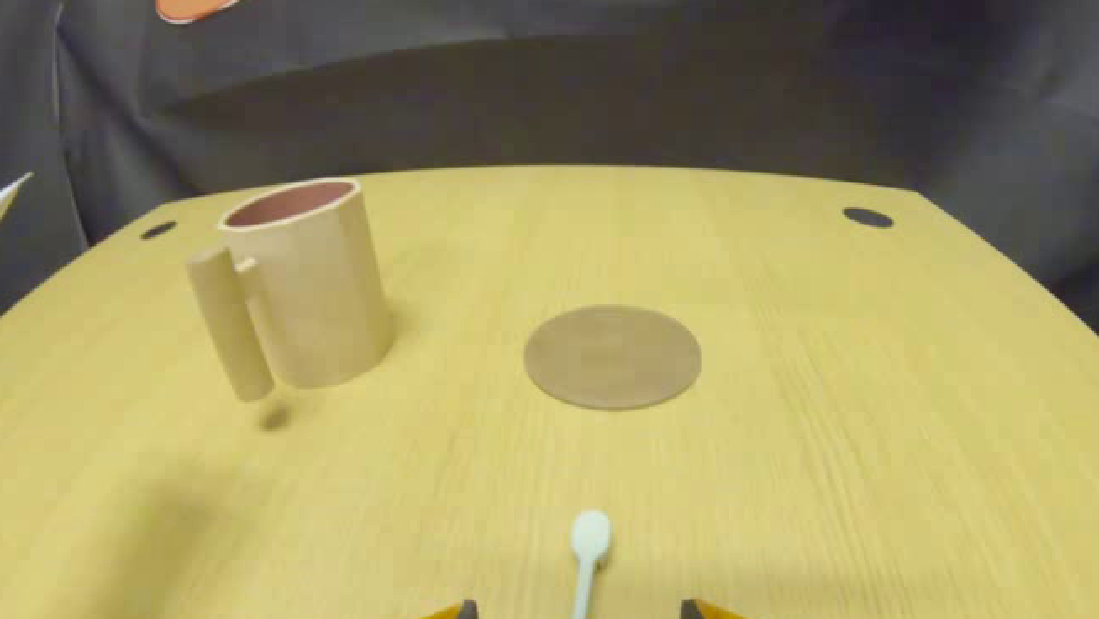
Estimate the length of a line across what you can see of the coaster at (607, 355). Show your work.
Physical size ≈ 9.0 cm
Opposite edges: (525, 358), (699, 358)
Size in pixels = 699 - 525 = 174 px
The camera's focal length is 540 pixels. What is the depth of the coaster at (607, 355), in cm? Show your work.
Distance = focal length · physical size / size in pixels = 540 · 9.0 / 174 = 27.9 cm
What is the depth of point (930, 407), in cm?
24.0
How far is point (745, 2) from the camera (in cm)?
43.6
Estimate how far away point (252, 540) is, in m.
0.180
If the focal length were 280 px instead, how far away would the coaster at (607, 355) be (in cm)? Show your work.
Distance = focal length · physical size / size in pixels = 280 · 9.0 / 174 = 14.5 cm
